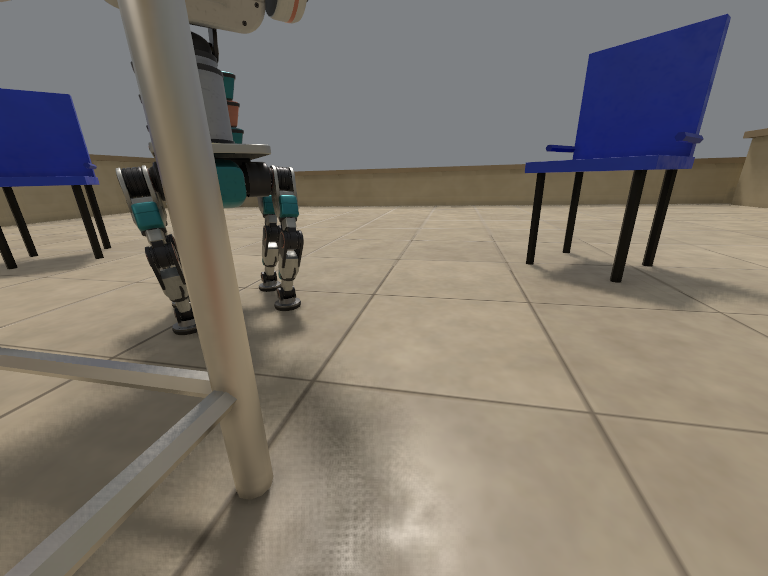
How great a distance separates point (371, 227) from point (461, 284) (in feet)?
6.06

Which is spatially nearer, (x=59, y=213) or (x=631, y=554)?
(x=631, y=554)

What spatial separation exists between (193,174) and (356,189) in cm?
535.7

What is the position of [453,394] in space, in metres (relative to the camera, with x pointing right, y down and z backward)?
(0.153, 0.235, -0.698)

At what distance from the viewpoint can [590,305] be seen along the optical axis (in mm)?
1147

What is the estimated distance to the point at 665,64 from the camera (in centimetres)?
140.6

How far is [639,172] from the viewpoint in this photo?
1.23 metres

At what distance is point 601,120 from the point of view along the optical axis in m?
1.64

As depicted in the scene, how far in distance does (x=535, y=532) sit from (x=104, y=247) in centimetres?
309.8

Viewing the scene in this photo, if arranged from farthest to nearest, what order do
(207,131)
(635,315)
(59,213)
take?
(59,213) > (635,315) > (207,131)

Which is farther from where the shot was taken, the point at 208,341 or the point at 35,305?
the point at 35,305

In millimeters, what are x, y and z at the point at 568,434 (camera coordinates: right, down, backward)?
(340, 270, -583)

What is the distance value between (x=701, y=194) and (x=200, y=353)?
6303 mm

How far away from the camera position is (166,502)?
47.8cm

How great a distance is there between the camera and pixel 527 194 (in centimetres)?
491.2

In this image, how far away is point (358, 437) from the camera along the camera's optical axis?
0.59 metres

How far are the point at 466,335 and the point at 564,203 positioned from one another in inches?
191.01

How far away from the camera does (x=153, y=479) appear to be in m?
0.31

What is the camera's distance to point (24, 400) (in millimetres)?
715

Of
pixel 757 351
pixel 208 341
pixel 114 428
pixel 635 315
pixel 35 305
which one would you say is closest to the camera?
pixel 208 341

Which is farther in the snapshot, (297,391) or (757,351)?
(757,351)

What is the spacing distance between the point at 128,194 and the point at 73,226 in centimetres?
422.4

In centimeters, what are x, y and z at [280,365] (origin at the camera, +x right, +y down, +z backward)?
(-27.0, 20.2, -82.5)
